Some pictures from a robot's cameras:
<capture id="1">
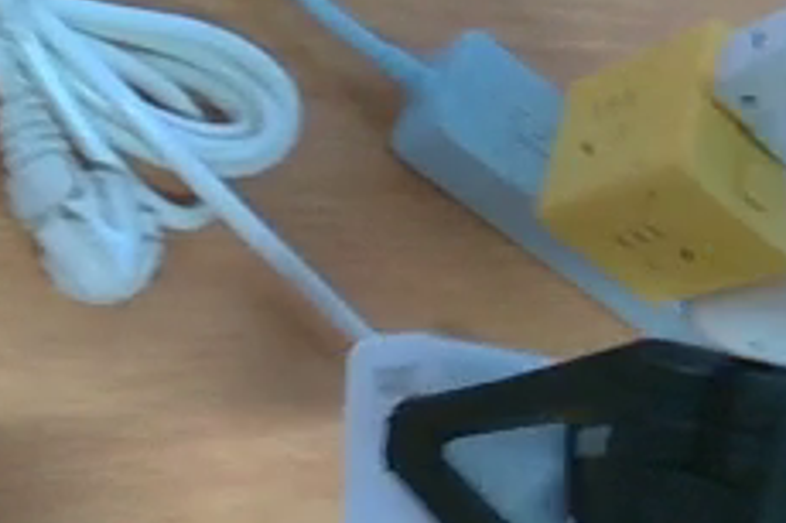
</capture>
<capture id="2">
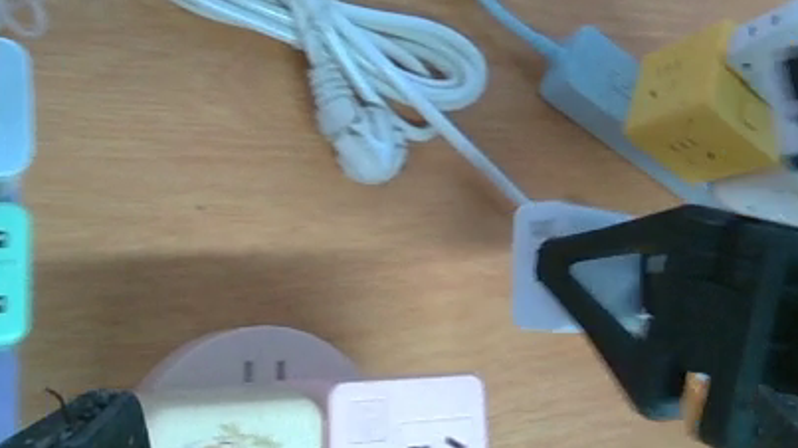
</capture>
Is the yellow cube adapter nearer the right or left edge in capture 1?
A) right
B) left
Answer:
A
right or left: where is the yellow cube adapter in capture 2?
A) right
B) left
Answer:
A
